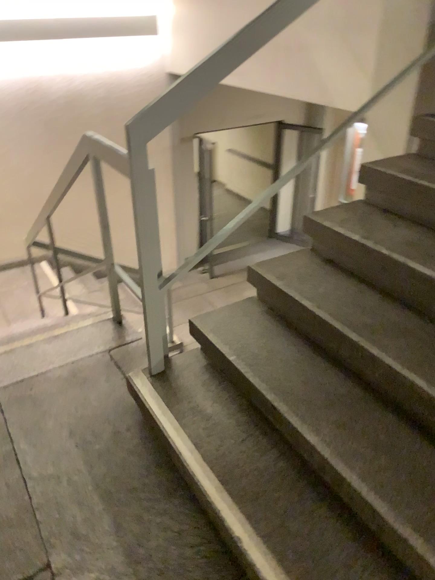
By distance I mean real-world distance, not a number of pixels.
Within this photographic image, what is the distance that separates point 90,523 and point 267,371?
74 cm

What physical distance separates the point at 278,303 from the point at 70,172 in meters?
1.13

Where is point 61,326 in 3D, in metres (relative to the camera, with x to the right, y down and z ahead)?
(-0.79, 0.22, 2.42)

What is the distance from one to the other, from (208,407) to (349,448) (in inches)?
21.2

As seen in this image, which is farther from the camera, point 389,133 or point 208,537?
point 389,133

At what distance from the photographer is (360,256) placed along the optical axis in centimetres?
179

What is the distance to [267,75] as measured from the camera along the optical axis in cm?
442

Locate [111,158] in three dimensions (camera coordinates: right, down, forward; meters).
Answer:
(-0.39, -0.46, 1.74)

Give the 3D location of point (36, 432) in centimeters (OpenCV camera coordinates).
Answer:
(-68, 57, 181)

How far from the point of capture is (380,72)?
10.6ft

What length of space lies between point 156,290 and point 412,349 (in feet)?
2.91

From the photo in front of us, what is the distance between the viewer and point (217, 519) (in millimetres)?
1378

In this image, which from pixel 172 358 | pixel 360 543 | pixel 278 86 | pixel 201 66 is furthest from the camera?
pixel 278 86

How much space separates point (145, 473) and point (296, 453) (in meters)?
0.54

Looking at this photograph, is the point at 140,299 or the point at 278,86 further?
the point at 278,86

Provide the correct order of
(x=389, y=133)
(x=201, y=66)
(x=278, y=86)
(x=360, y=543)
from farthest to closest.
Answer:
(x=278, y=86) → (x=389, y=133) → (x=201, y=66) → (x=360, y=543)

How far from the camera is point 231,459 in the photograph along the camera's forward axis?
1496mm

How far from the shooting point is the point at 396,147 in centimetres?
324

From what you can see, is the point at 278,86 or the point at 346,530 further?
the point at 278,86

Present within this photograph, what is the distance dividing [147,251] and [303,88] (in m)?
3.09

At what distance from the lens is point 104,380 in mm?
2068

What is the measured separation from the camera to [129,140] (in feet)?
4.88

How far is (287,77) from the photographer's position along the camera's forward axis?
427 cm
